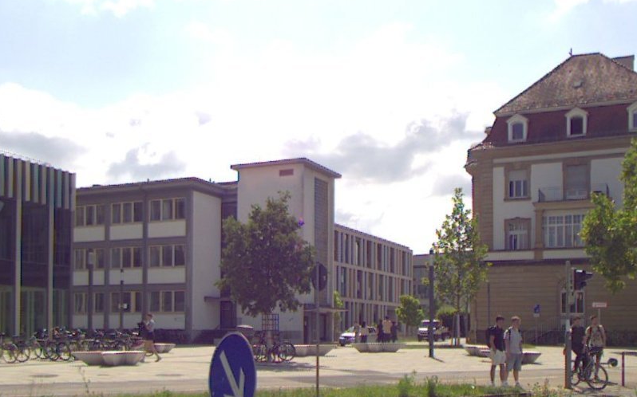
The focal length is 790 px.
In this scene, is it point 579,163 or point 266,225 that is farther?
point 579,163

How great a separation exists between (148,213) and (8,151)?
52.8ft

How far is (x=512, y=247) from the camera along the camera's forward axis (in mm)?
59120

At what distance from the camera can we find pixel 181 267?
183 feet

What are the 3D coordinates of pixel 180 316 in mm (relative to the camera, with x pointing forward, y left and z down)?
(55235, 9910, 8037)

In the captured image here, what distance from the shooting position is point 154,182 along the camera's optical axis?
189 ft

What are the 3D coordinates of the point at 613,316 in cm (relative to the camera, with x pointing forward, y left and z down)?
(5544, -2078, 803)

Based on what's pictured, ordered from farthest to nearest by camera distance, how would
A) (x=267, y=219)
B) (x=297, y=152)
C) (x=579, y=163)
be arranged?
1. (x=579, y=163)
2. (x=297, y=152)
3. (x=267, y=219)

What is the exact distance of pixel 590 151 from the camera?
61.0m

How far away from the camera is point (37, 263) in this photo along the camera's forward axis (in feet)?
145

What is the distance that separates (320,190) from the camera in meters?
61.7

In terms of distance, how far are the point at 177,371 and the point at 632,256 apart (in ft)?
111

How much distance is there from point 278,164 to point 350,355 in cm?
3157

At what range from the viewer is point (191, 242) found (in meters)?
56.3

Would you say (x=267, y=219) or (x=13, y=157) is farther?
(x=13, y=157)

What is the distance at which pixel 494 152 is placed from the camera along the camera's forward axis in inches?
2521

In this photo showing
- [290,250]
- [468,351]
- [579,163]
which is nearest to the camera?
[290,250]

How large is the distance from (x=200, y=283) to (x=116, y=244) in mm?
7001

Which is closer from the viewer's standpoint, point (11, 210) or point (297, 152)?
point (11, 210)

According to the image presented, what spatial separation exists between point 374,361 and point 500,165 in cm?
4111

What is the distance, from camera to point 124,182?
2276 inches

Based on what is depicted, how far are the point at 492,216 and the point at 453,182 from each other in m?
15.4

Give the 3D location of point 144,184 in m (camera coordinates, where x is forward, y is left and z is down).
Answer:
(57.89, 12.81, -0.90)
